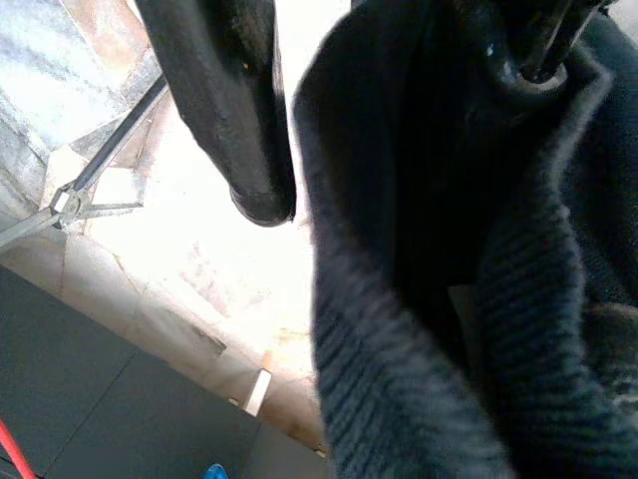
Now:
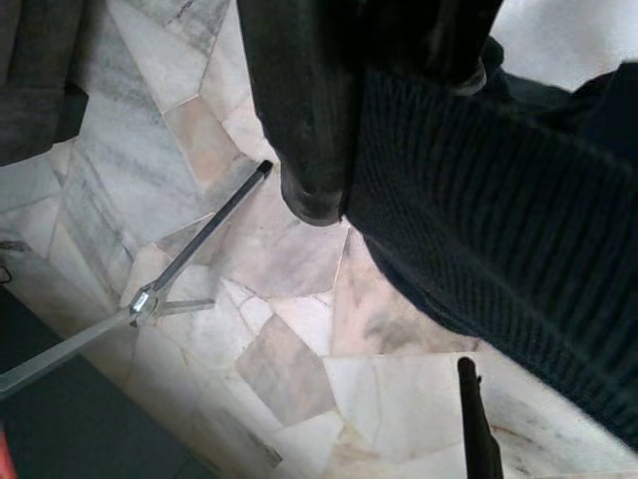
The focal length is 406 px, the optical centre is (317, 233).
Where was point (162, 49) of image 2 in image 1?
hidden
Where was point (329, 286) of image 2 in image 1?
hidden
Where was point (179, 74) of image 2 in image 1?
hidden
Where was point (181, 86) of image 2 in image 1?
hidden
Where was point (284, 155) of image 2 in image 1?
on the gripper
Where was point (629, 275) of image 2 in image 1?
on the gripper
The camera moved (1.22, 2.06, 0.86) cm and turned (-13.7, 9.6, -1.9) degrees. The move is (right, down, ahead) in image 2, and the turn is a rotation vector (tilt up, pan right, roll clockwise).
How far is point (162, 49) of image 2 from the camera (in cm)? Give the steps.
In image 1: hidden, so can't triangulate
Depth by eye: about 92.2 cm
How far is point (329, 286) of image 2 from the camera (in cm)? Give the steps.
In image 1: hidden, so can't triangulate
Depth by eye: about 97.8 cm
